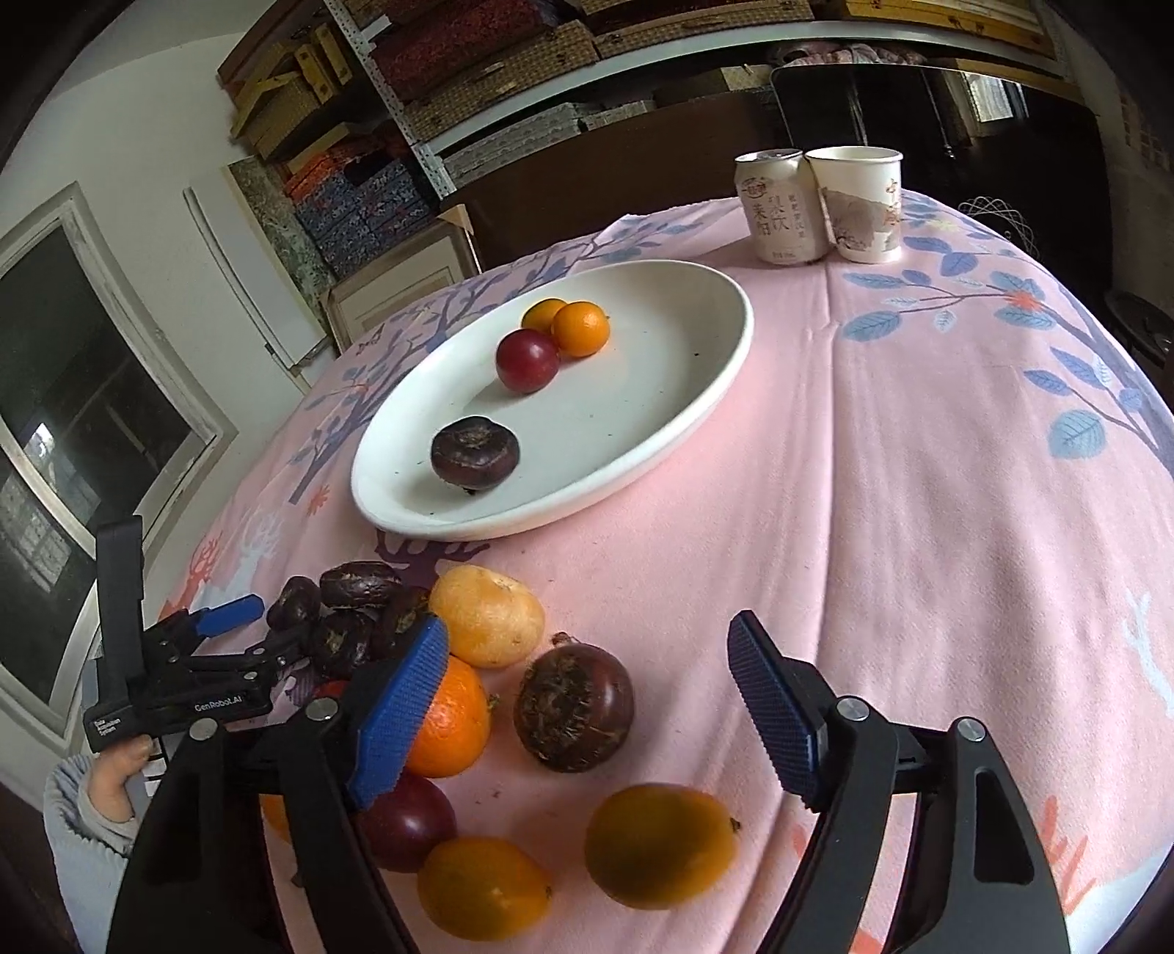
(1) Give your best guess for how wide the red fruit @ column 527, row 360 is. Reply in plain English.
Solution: The red fruit @ column 527, row 360 has a width of 4 centimeters.
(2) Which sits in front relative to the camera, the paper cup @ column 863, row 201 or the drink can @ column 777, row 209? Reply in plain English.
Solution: The paper cup @ column 863, row 201 and the drink can @ column 777, row 209 differ in depth, and the closer of them is the paper cup.
